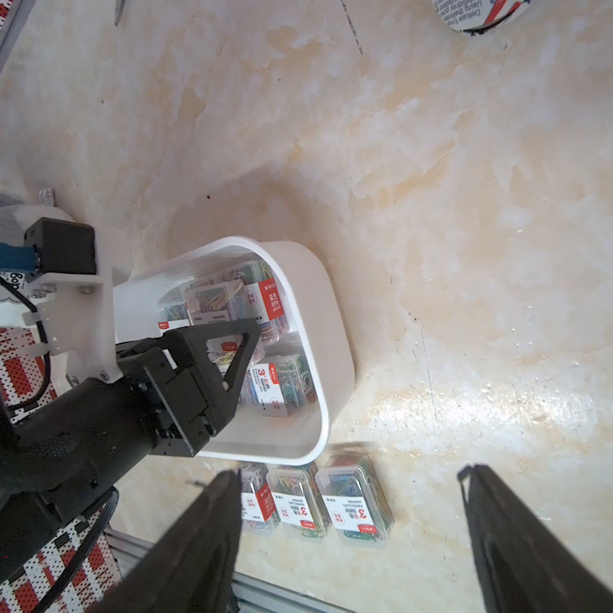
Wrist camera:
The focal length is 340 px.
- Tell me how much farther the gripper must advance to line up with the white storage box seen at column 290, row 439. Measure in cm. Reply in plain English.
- Along where the gripper points, the separation between its tips and the white storage box seen at column 290, row 439 is 14.4 cm.
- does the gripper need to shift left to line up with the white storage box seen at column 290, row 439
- yes
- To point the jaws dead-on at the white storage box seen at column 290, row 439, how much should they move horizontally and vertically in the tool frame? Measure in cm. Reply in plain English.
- The sideways and vertical offset from the gripper's axis to the white storage box seen at column 290, row 439 is 5.0 cm to the left and 13.4 cm down.
